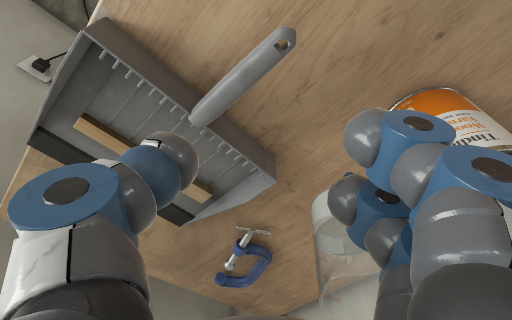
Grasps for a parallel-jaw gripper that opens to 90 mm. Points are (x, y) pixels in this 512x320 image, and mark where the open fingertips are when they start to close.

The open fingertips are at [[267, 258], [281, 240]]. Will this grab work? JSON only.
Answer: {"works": false, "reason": "finger_hits_object"}

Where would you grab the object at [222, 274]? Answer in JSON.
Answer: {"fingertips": [[226, 252], [273, 260]]}

